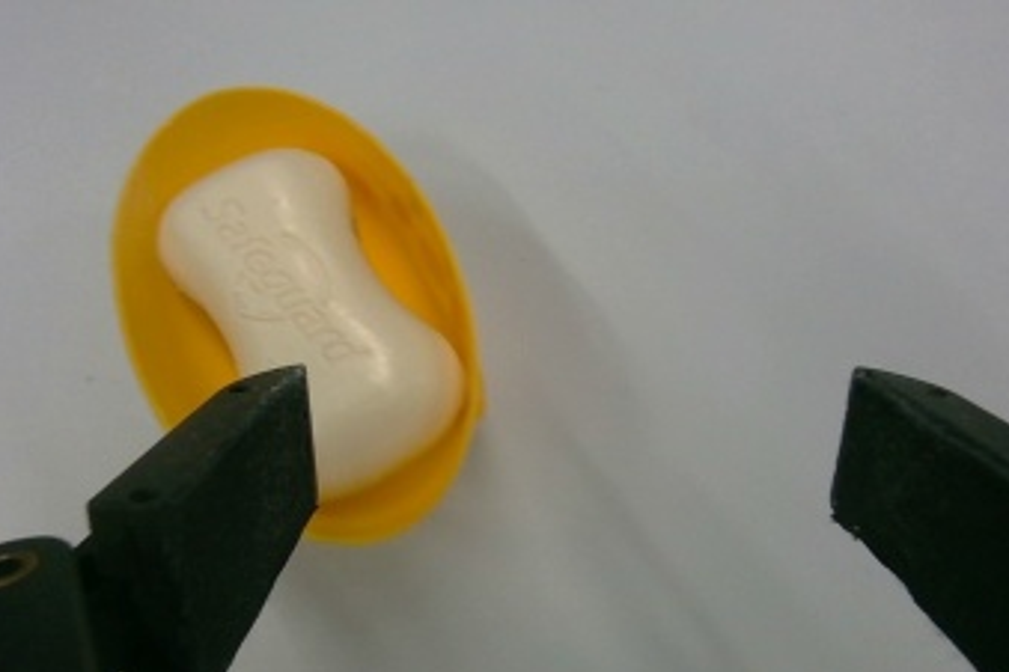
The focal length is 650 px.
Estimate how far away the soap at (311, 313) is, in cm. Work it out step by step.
Physical span ~ 3.8 cm
Endpoints: (236, 362), (374, 274)
Span in the image = sqrt((374 - 236)**2 + (362 - 274)**2) = 164 px
Distance = focal length * physical span / span in the image = 650 * 3.8 / 164 = 15.1 cm
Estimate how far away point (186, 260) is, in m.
0.16
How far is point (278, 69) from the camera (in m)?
0.25
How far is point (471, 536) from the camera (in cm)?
18.0
